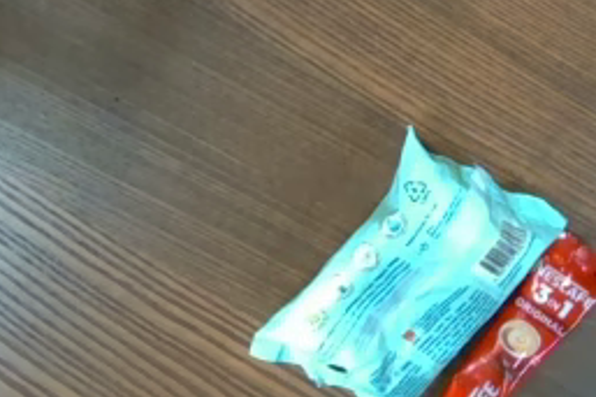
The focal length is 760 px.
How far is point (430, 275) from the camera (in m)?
0.323
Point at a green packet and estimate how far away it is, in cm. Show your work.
Pixel: (402, 296)
Edges: (332, 386), (489, 175)
Apparent span = √((489 - 332)² + (386 - 175)²) = 263 px
Physical span ≈ 12.1 cm
Distance = focal length · physical span / apparent span = 760 · 12.1 / 263 = 35.0 cm
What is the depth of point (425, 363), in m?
0.344
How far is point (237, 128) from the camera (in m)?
0.347
